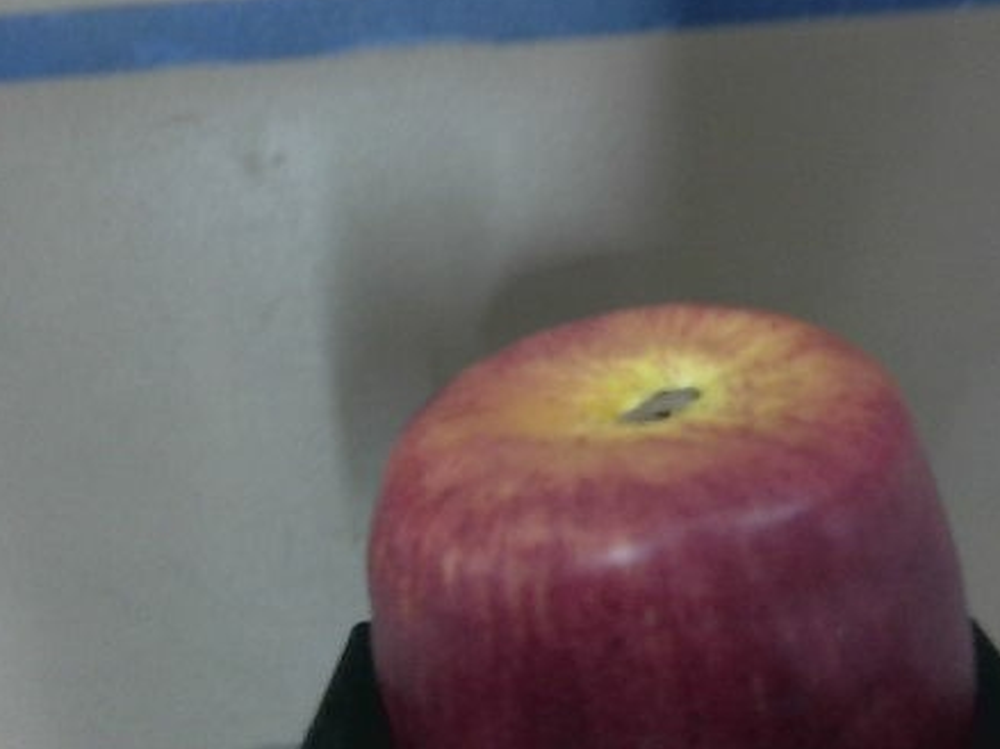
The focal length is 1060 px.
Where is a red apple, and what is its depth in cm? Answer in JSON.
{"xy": [666, 579], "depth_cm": 11.1}
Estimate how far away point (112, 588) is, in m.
0.175
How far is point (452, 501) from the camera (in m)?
0.124
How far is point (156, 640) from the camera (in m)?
0.179
